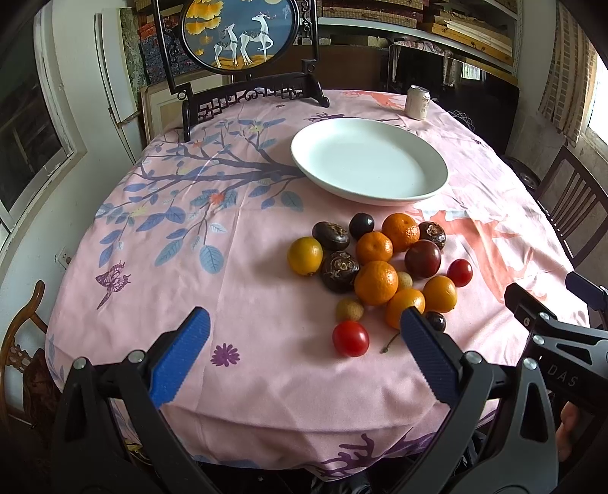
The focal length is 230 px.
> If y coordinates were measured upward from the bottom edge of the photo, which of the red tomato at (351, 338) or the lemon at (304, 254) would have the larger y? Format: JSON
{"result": "the lemon"}
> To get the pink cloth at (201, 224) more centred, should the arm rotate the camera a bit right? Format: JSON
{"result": "no"}
